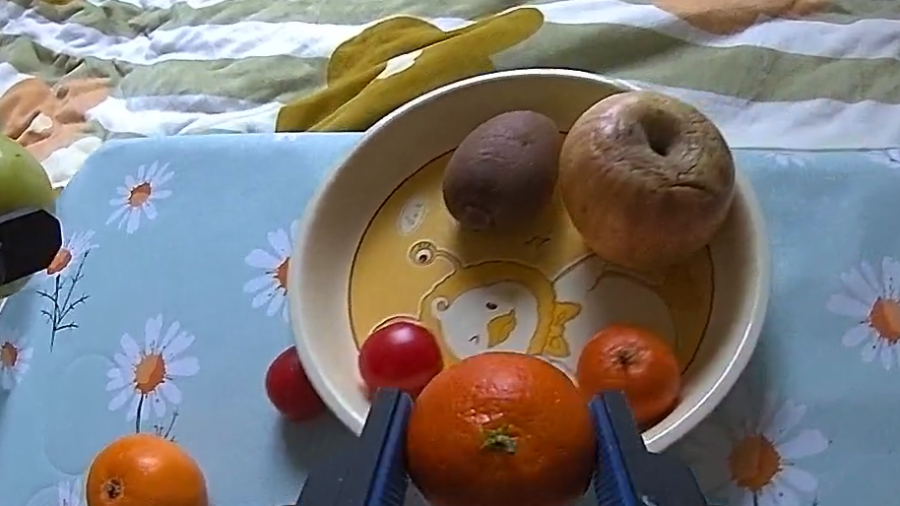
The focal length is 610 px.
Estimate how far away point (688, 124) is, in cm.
22.6
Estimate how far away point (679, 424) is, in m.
0.194
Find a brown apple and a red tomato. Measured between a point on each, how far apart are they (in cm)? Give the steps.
Brown apple: at (643, 167), depth ≈ 21.3 cm
Red tomato: at (397, 354), depth ≈ 22.7 cm
Difference across the image ≈ 11.5 cm
Depth difference = 22.7 - 21.3 = 1.4 cm
Distance = √(difference across the image² + depth difference²) = √(11.5² + 1.4²) = 11.6 cm
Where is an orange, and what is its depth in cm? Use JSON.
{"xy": [501, 452], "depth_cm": 9.9}
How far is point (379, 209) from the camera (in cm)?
29.4
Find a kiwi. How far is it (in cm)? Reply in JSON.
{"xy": [501, 176], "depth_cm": 25.5}
